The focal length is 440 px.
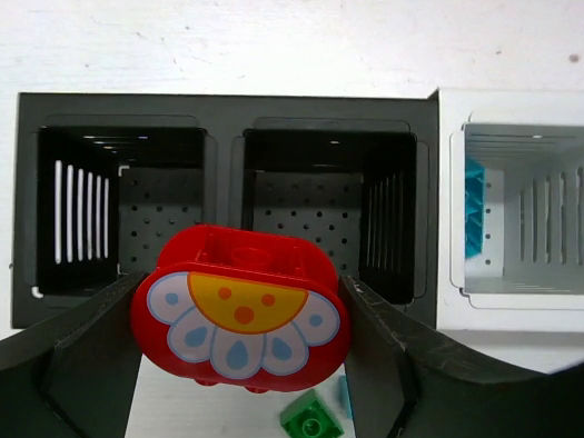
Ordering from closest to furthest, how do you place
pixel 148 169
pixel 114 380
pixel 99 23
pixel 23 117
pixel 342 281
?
pixel 114 380, pixel 342 281, pixel 23 117, pixel 148 169, pixel 99 23

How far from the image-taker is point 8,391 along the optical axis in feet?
0.200

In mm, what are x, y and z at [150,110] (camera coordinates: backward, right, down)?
(-191, -63, -48)

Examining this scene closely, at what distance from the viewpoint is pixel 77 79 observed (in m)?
0.318

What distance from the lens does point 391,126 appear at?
0.196 m

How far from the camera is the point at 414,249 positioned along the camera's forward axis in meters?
0.194

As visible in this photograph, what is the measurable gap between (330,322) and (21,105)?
0.168 meters

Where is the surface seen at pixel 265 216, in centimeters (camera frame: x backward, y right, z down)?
(-29.7, -1.8, -0.2)

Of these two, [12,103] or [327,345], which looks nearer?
[327,345]

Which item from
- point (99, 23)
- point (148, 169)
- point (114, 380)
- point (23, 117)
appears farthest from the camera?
point (99, 23)

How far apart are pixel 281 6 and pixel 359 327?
0.933ft

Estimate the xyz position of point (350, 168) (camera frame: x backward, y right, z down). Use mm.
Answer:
(-288, 38, -33)

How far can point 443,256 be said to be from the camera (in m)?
0.194

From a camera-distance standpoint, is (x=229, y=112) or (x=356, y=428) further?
(x=229, y=112)

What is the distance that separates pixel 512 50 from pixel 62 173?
320 mm

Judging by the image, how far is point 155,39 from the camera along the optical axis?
0.322 meters

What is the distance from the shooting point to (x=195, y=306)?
11.7 cm

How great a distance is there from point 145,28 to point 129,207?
138mm

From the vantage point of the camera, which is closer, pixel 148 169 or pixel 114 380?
pixel 114 380

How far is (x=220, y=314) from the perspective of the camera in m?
0.118

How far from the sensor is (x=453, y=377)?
6.4 cm

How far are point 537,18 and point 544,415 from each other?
37.1 cm

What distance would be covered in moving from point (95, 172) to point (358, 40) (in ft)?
0.692
